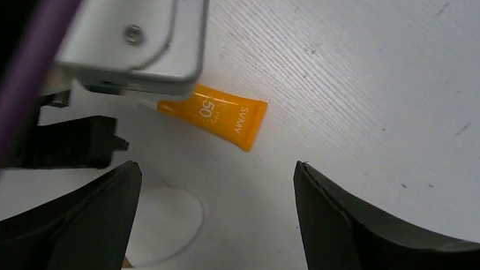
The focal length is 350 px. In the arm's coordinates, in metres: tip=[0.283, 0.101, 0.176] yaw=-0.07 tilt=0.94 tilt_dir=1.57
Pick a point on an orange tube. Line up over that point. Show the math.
Orange tube: pixel (229, 116)
Where the gripper would land: (242, 158)
Error right in the picture ≈ -0.011 m
Error up in the picture ≈ 0.036 m
Picture right, in the arm's axes = (cos(yaw), sin(yaw)) = (cos(-0.07), sin(-0.07)) = (0.998, -0.070)
Picture up, in the arm's axes = (-sin(yaw), cos(yaw)) = (0.070, 0.998)
Move = error right × picture right + error up × picture up = -0.011 × (0.998, -0.070) + 0.036 × (0.070, 0.998) = (-0.008, 0.037) m
Target = tip + move = (0.283, 0.101) + (-0.008, 0.037) = (0.275, 0.138) m
Distance to move = √((-0.008)² + 0.037²) = 0.038 m
Lined up before moving (within 0.02 m)? 0.038 ≥ 0.02, so no
